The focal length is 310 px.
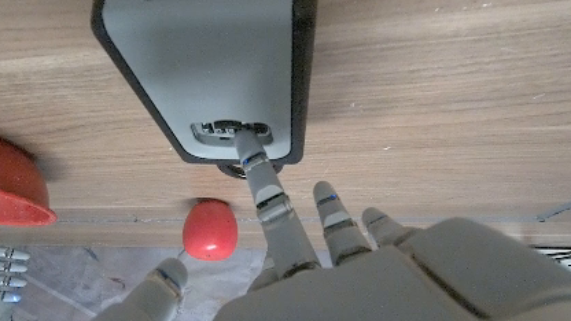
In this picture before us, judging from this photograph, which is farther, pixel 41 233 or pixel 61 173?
pixel 41 233

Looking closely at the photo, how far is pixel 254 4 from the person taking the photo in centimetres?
9.7

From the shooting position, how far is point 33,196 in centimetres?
26.4

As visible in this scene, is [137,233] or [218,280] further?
[218,280]

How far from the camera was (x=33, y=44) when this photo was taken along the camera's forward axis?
17.1 centimetres

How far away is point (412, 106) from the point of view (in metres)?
0.222

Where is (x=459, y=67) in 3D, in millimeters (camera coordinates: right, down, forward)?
(98, -47, 190)

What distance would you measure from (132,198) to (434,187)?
1.272 feet

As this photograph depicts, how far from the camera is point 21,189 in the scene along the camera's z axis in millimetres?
251

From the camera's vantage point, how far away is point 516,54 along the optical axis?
18.1 centimetres

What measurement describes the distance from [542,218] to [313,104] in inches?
16.41

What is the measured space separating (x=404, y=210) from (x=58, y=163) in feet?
1.421

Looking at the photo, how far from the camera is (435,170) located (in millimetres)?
313

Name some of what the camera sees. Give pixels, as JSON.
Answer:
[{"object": "dial", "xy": [225, 131]}]

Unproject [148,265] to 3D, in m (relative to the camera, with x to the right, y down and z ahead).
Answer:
(-0.352, 0.249, 0.737)

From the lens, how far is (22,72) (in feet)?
0.622

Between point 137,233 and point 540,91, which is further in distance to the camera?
point 137,233

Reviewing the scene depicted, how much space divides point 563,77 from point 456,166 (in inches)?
4.65
